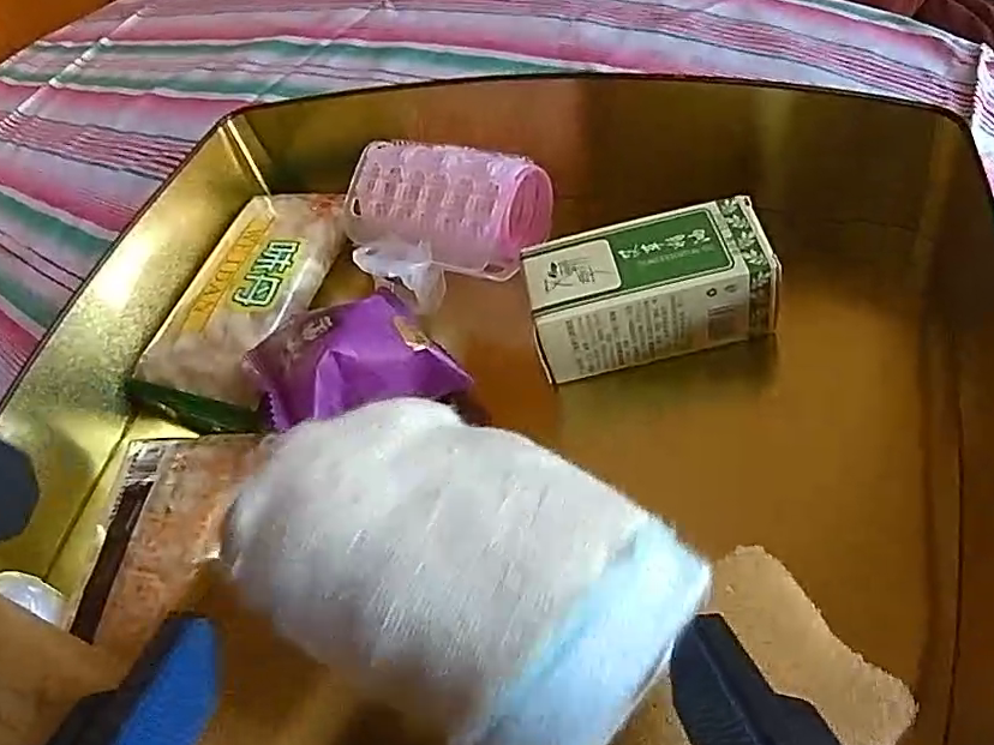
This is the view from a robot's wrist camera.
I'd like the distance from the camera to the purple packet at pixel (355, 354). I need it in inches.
7.9 inches
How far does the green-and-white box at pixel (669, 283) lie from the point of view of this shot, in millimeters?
188 millimeters
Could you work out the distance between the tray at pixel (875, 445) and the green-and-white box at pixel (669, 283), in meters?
0.073 meters
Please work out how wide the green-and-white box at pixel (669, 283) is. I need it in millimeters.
40 millimeters
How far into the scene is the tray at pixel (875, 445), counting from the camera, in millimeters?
177 millimeters
